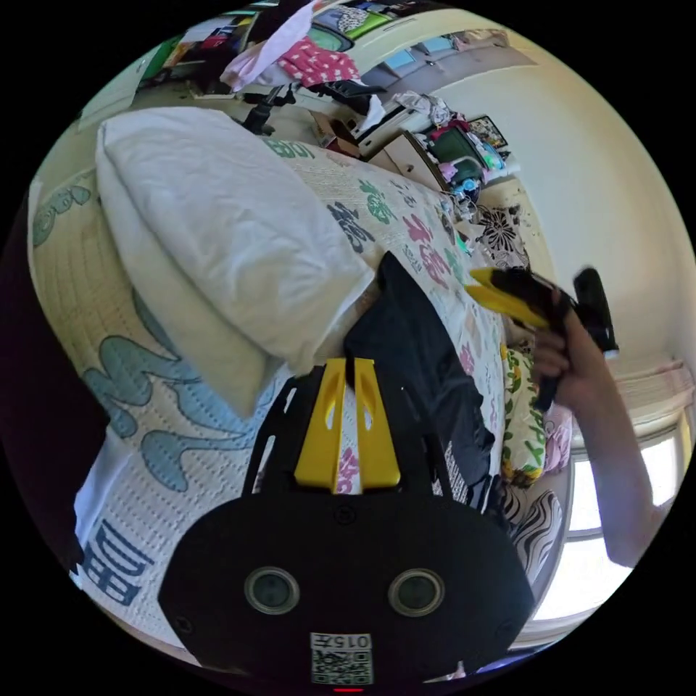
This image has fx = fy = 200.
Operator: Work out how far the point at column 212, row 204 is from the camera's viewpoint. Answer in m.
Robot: 0.106
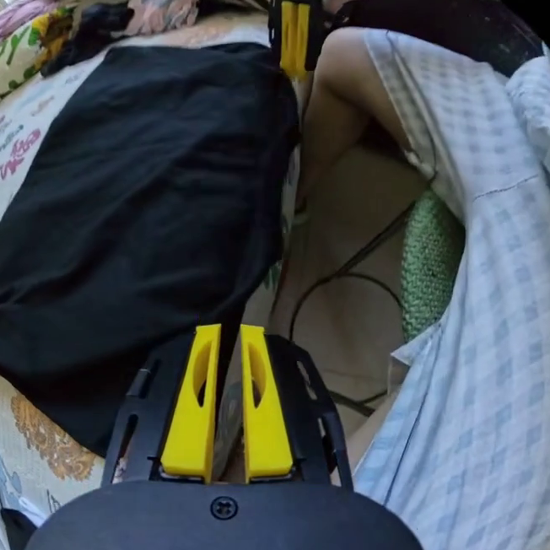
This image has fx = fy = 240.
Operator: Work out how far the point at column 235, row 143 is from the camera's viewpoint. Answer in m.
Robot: 0.292
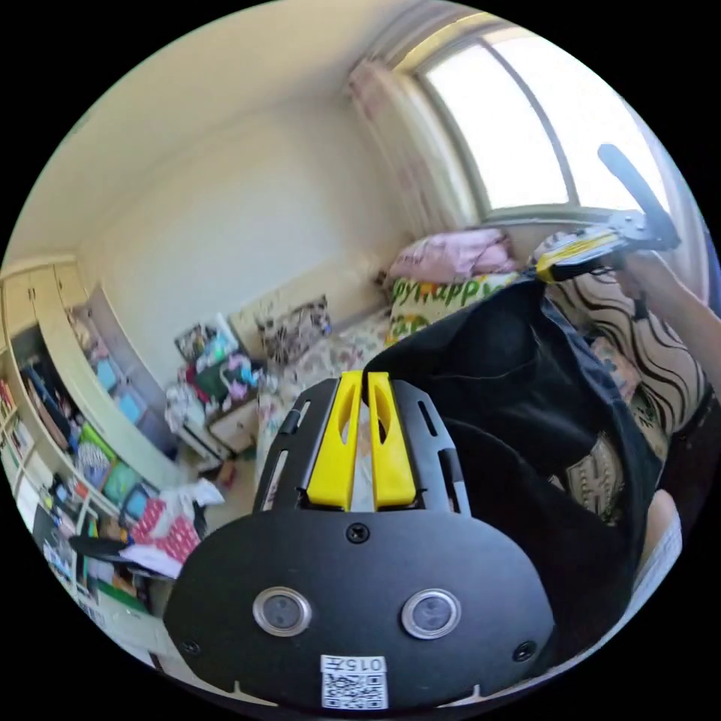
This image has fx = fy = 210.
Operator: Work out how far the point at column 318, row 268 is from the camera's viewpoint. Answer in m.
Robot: 2.123
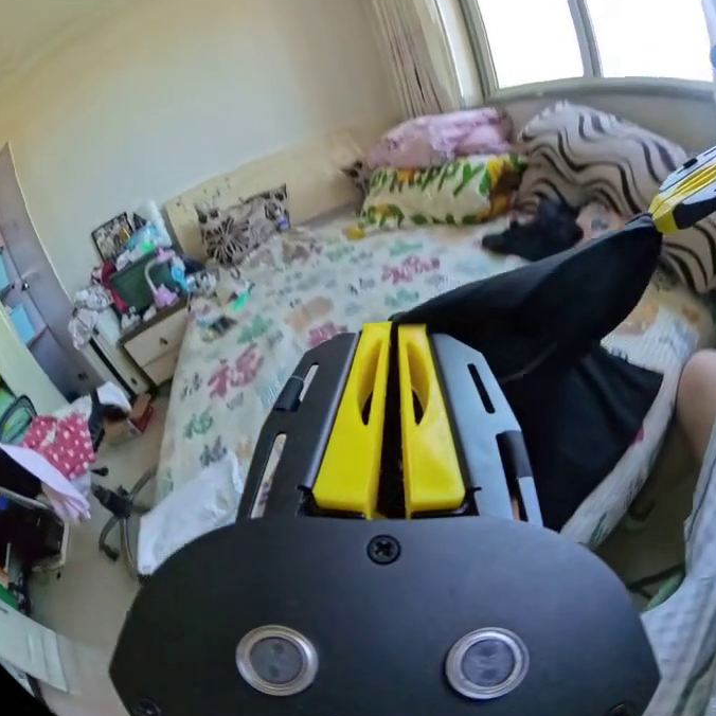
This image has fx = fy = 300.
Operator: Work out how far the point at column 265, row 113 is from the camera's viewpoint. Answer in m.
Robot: 1.929
